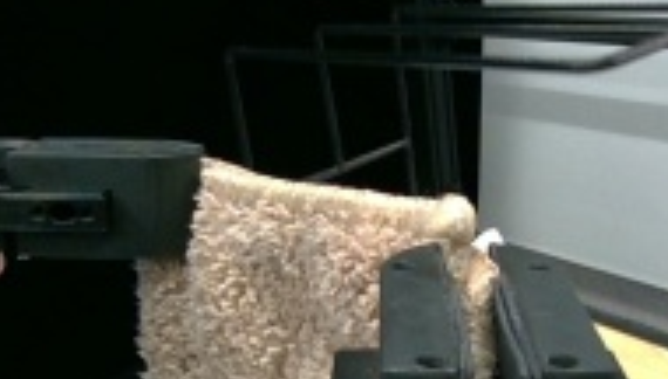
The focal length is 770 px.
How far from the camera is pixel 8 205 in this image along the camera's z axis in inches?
6.58

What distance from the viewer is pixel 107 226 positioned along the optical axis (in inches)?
6.67

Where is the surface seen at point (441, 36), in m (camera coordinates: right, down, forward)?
(0.208, -0.290, 1.482)

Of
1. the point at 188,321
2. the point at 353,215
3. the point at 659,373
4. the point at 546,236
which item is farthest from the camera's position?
the point at 546,236

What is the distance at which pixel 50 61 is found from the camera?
4.313 ft

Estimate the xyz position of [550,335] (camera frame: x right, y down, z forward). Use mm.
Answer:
(24, 16, 83)

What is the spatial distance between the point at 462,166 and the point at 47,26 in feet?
3.085

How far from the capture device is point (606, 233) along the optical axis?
1.667m

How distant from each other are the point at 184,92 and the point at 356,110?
1.337ft

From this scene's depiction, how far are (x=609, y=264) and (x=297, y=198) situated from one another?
1660 millimetres

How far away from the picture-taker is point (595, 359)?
77 millimetres

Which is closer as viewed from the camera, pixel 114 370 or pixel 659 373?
pixel 659 373

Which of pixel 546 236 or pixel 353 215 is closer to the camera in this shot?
pixel 353 215

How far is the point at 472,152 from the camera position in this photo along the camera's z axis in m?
1.835

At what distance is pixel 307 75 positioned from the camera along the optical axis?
160.6 centimetres

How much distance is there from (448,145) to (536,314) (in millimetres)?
1502

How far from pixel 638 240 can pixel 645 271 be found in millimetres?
76

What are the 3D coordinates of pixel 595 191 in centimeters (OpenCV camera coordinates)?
(58.1, 0.4, 165.7)

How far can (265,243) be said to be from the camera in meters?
0.166

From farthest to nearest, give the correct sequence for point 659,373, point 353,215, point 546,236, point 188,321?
1. point 546,236
2. point 659,373
3. point 188,321
4. point 353,215

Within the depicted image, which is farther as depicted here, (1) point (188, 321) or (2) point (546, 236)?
(2) point (546, 236)

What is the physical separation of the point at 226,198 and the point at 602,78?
1525 mm

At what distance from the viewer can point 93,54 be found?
1.350 meters
